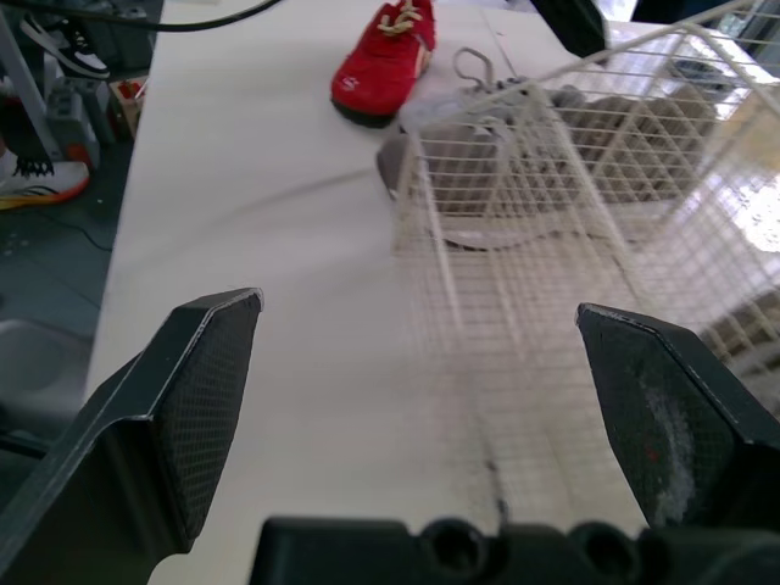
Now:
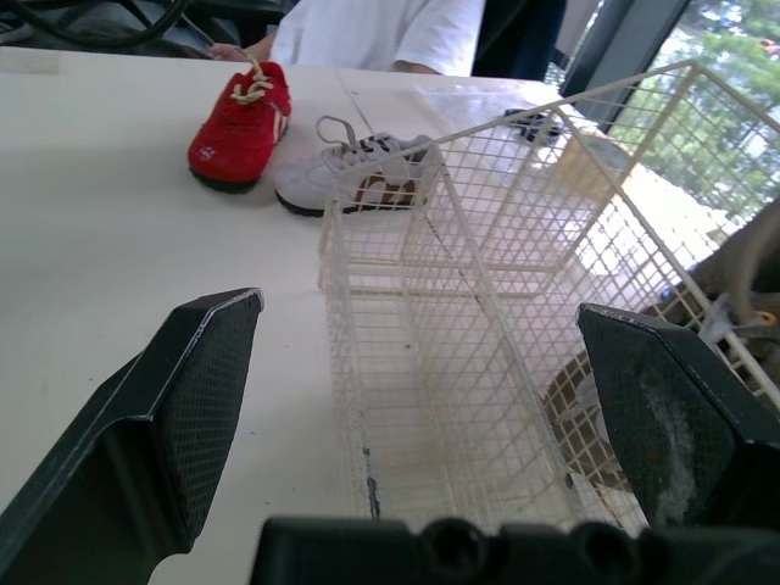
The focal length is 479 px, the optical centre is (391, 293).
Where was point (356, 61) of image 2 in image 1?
[499, 3]
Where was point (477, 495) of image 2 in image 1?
[604, 460]
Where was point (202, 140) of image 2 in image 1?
[346, 70]
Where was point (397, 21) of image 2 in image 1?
out of view
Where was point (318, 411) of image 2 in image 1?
[442, 349]
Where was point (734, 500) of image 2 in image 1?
on the gripper
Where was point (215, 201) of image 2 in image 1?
[353, 133]
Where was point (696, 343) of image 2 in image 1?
on the gripper
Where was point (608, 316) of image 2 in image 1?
on the gripper
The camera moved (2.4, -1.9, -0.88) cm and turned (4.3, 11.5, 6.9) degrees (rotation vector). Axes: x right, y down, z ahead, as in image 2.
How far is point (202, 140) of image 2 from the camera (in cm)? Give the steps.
Same point in image 1: (346, 70)
Lens distortion: small
With the camera's turn undone = (346, 70) rotated by (-4.3, -11.5, -6.9) degrees = (224, 116)
Shift in y = 116 - 140 = -24 px
Pixels from centre = 116 - 293 = -177 px
Depth = (focal length * move down - pixels from centre * move ahead) / shift = (479 * (-1.9) - (-177) * (-0.88)) / (-24) = (-910.1 - 155.76) / (-24) = -1065.86 / (-24) = 44.4 cm
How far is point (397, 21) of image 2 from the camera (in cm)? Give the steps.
Same point in image 1: out of view, so can't triangulate
Estimated depth ≈ 80.9 cm
